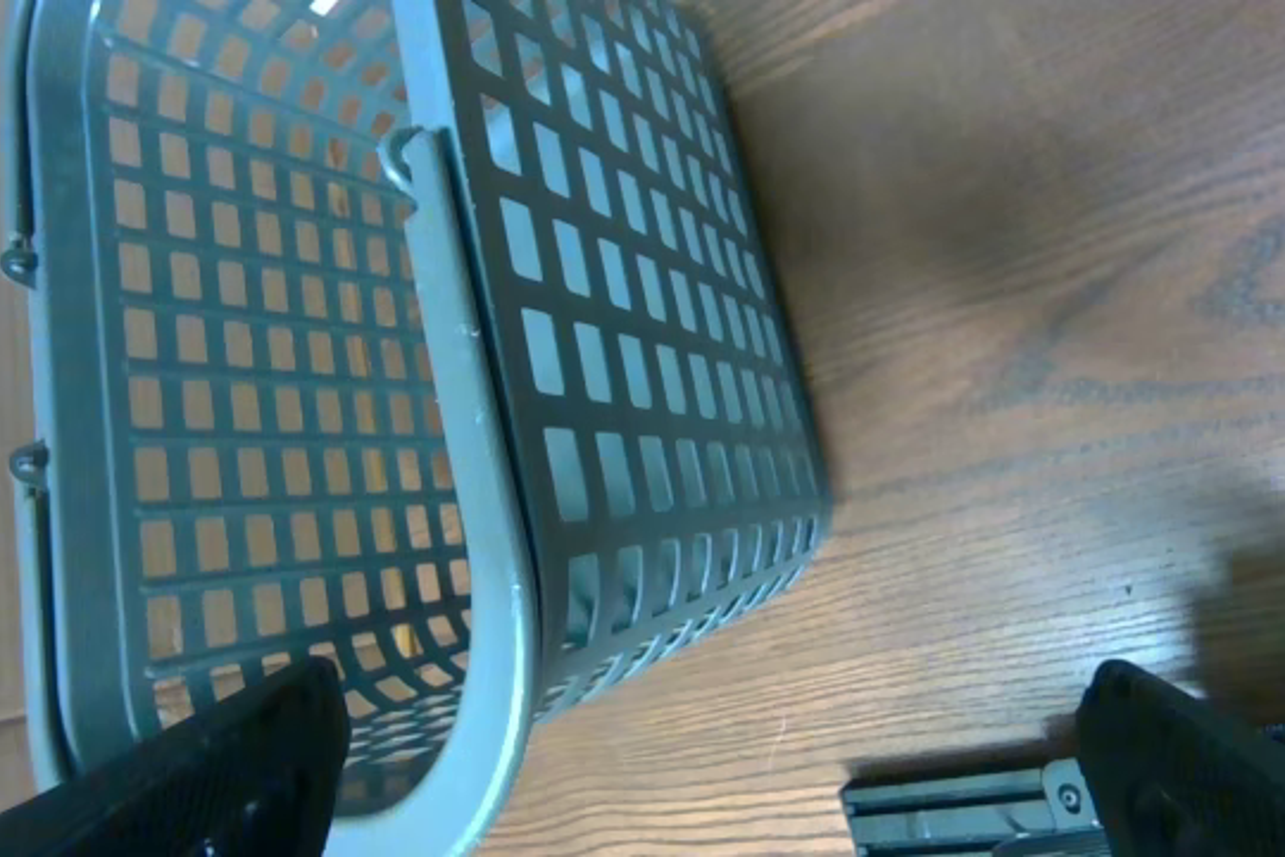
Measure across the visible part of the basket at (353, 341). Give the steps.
Actual size ~ 31.1 cm
Opposite edges: (39, 426), (810, 426)
Size in pixels = 810 - 39 = 771 px
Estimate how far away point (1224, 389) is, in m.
0.324
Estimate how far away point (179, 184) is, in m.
0.345
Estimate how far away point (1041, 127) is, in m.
0.367
